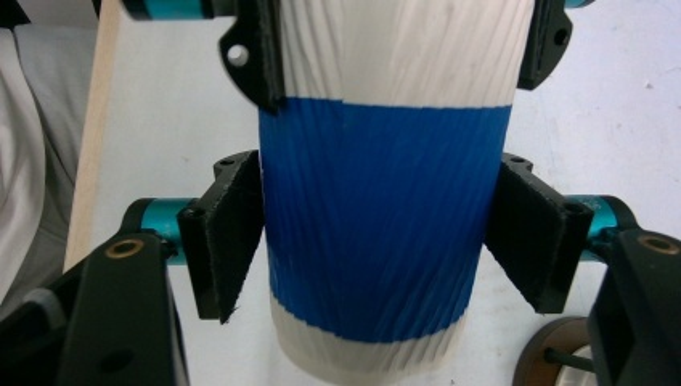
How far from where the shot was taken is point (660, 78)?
11.87 inches

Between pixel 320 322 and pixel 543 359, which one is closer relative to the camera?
pixel 320 322

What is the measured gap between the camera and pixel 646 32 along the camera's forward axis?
1.024ft

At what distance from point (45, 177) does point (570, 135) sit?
402 millimetres

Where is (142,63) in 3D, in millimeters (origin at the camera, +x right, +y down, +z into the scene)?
(-119, -79, 209)

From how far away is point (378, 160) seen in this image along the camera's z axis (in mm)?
62

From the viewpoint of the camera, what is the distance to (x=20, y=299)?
0.25 meters

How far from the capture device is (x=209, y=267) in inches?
2.95

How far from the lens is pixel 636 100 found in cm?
28.9

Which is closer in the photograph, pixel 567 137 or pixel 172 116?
pixel 172 116

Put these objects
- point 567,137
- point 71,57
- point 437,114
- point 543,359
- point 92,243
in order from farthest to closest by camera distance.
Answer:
point 71,57, point 567,137, point 543,359, point 92,243, point 437,114

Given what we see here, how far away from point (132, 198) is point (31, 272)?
143mm

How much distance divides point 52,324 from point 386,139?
6.9cm

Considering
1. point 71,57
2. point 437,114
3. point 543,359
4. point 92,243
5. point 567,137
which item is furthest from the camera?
point 71,57

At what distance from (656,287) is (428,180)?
41 millimetres

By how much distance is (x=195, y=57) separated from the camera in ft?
0.71

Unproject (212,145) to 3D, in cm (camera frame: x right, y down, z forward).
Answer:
(-7.5, -2.8, 20.6)

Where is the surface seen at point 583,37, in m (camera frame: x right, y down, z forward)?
(0.208, -0.133, 0.294)

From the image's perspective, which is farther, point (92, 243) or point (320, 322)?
point (92, 243)

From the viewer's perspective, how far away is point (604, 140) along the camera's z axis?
271mm

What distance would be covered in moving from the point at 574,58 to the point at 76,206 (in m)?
0.37

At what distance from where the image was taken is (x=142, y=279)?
0.06 meters
